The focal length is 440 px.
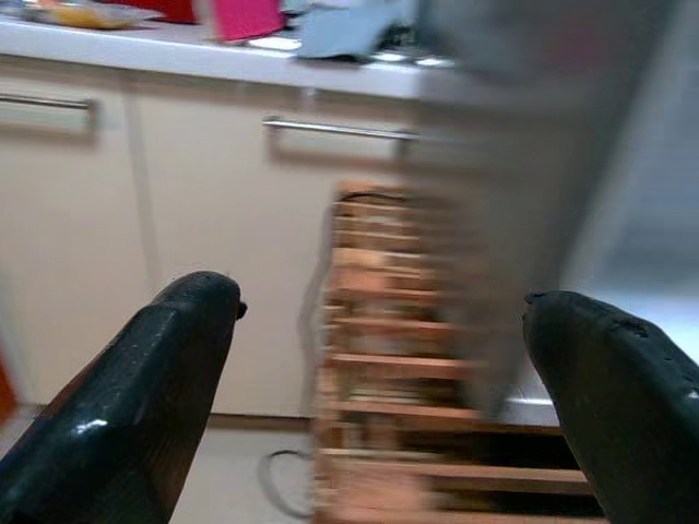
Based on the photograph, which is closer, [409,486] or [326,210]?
[409,486]

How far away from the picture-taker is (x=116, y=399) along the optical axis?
5.7 centimetres

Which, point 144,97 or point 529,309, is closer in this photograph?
point 529,309

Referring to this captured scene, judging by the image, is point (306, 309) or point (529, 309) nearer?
point (529, 309)

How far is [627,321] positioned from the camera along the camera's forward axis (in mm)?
75

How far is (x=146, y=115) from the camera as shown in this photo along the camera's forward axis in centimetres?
61.5

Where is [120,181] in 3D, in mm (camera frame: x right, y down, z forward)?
(-341, -111, 666)

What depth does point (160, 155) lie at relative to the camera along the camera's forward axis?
645mm

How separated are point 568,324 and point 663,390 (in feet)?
0.079

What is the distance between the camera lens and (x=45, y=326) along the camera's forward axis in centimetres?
82.2

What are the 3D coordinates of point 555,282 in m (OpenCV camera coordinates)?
(0.101, 0.013, 0.215)

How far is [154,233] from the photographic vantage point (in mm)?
711

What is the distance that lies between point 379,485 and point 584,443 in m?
0.222

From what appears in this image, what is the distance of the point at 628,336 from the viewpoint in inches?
2.82

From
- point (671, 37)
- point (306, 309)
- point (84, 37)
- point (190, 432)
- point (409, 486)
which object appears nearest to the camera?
point (190, 432)

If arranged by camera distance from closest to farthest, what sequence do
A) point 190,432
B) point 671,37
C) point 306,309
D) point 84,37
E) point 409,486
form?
point 190,432
point 671,37
point 409,486
point 84,37
point 306,309

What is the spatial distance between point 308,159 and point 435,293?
1.029 feet

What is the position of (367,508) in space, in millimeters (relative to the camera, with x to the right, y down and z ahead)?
(12, 151, 264)

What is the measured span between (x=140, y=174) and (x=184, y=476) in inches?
26.27

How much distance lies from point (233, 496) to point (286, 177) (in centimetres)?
64.3

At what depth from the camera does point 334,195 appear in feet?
2.205

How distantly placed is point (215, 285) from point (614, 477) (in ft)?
0.260

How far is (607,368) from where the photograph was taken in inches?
2.89
